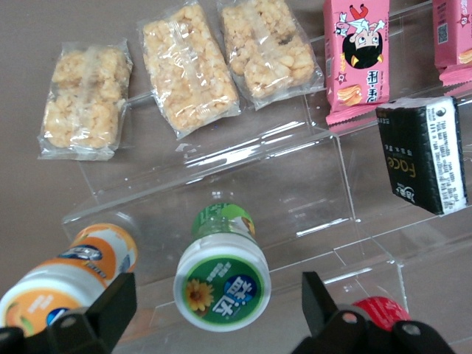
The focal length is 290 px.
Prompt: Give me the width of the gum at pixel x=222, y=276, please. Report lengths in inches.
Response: 2.0 in

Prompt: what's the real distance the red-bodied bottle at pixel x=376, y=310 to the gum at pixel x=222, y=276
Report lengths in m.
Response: 0.099 m

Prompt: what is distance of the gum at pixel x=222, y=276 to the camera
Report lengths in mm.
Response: 154 mm

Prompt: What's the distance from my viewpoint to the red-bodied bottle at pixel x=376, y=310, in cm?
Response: 17.3 cm

